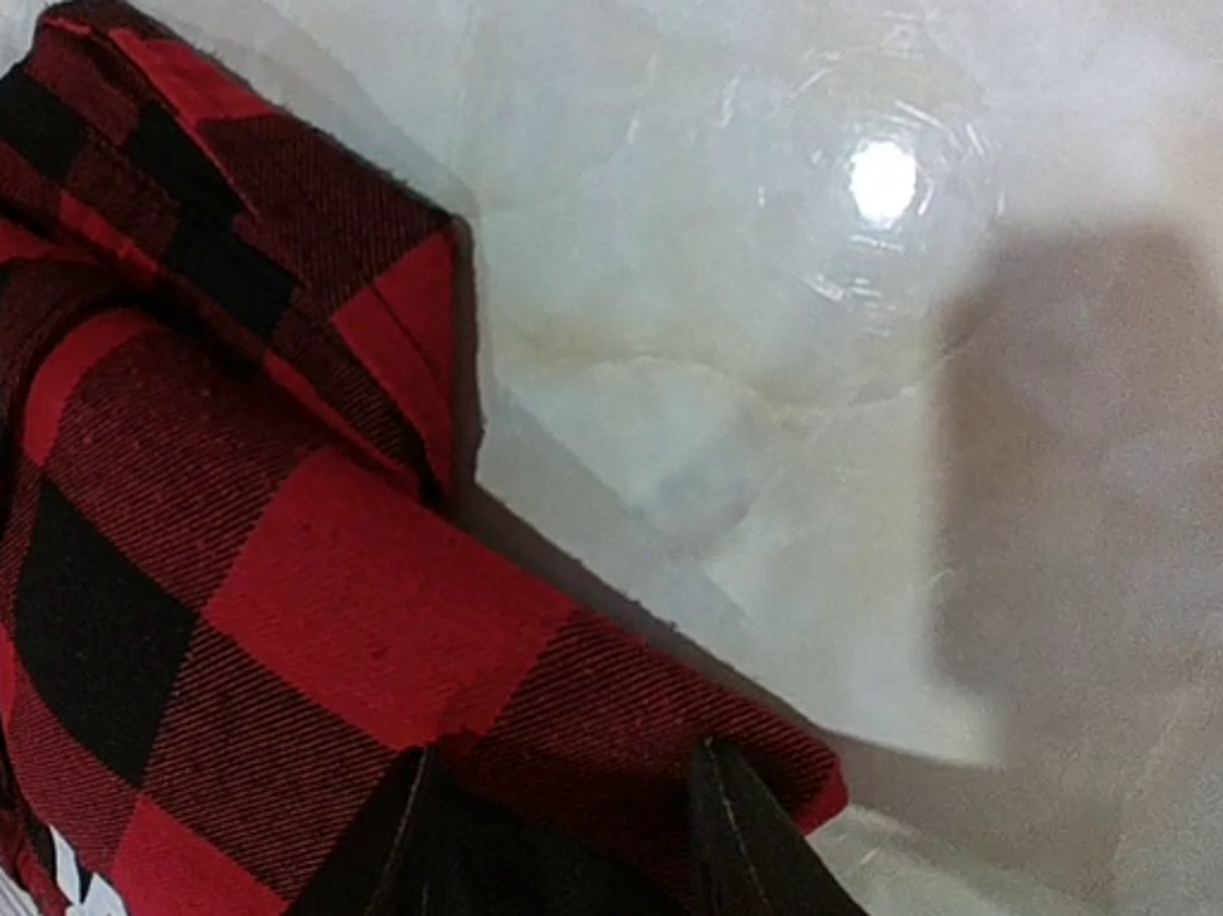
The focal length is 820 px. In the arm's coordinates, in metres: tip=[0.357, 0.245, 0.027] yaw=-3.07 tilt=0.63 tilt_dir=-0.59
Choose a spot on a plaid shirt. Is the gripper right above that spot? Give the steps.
Plaid shirt: at (153, 347)
Where the gripper would land: (566, 780)
Offset right in the picture ≈ -0.066 m
Offset up in the picture ≈ 0.055 m
Picture right, in the arm's axes = (cos(yaw), sin(yaw)) = (cos(-3.07), sin(-3.07)) = (-0.997, -0.072)
Picture up, in the arm's axes = (-sin(yaw), cos(yaw)) = (0.072, -0.997)
Move = offset right × picture right + offset up × picture up = -0.066 × (-0.997, -0.072) + 0.055 × (0.072, -0.997) = (0.070, -0.050) m
Goal = tip + move = (0.357, 0.245) + (0.070, -0.050) = (0.427, 0.195) m
Length of the move = √(0.070² + (-0.050)²) = 0.086 m
Lined up (within 0.02 m)? 0.086 ≥ 0.02, so no
